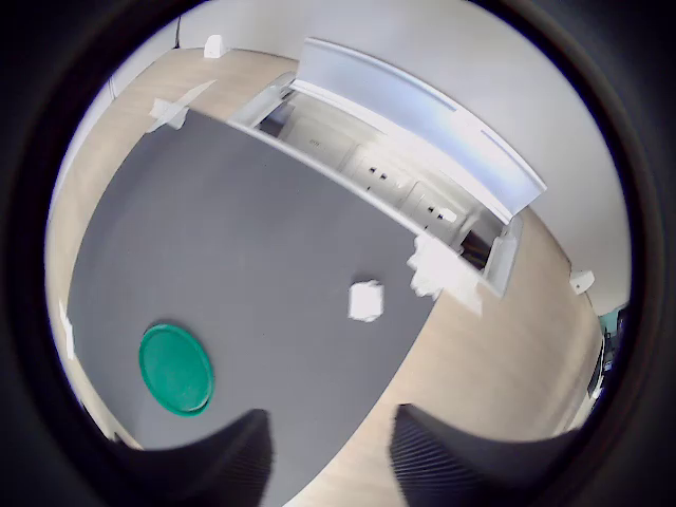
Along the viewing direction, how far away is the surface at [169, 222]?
230 millimeters

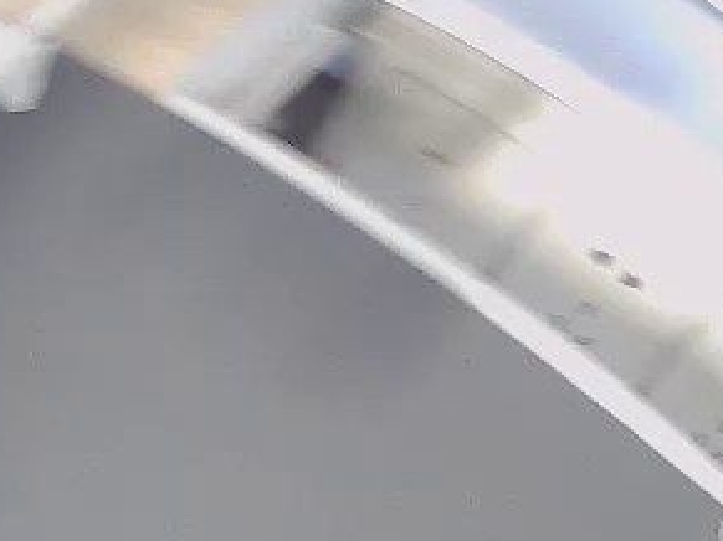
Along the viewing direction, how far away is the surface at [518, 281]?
319 millimeters

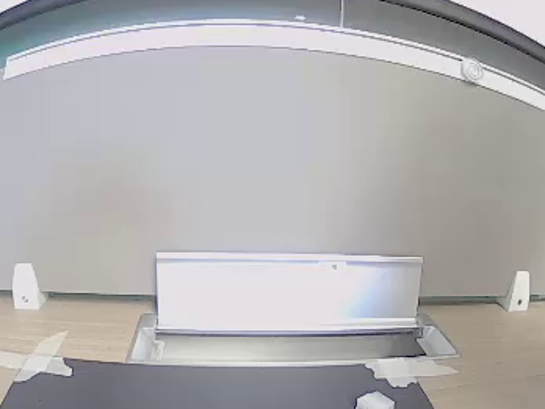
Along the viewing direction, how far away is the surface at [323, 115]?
474 millimeters

